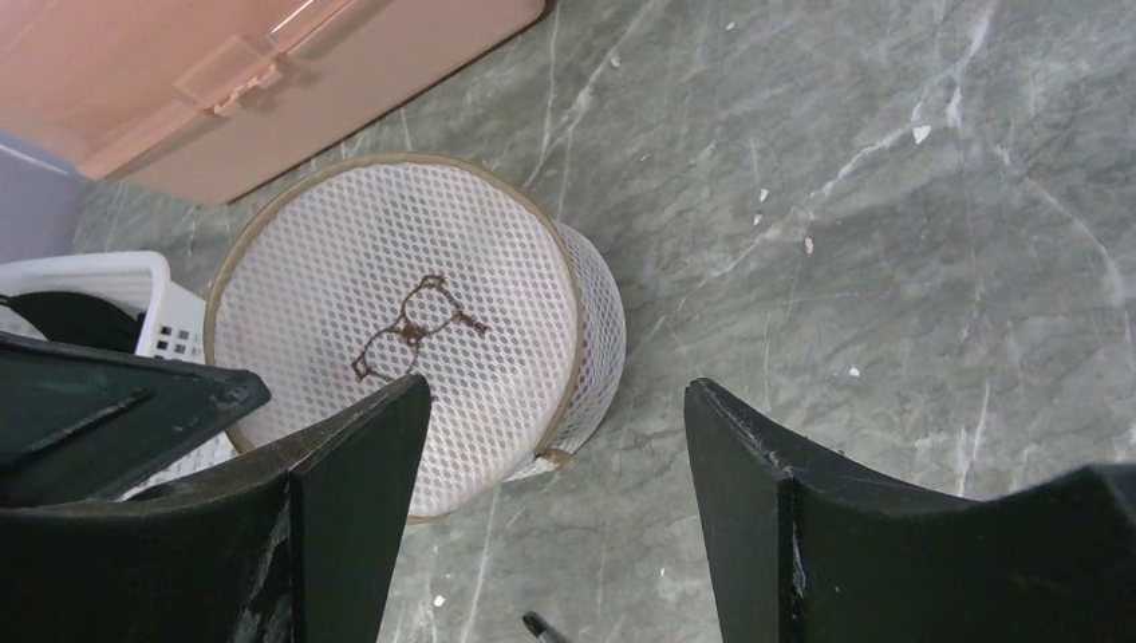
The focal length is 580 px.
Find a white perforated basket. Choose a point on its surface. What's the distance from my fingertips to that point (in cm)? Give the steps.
Where the fingertips would meet: pixel (555, 392), depth ≈ 14.9 cm
White perforated basket: pixel (399, 271), depth ≈ 26.1 cm
Ahead = object depth − fingertip depth = 26.1 − 14.9 = 11.2 cm
Right of the fingertips ≈ -7.4 cm
Down from the fingertips ≈ -4.0 cm
Distance = √(ahead² + right² + down²) = √(11.2² + (-7.4)² + (-4.0)²) = 14.0 cm
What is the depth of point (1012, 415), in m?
0.237
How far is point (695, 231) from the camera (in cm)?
32.7
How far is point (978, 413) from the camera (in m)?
0.243
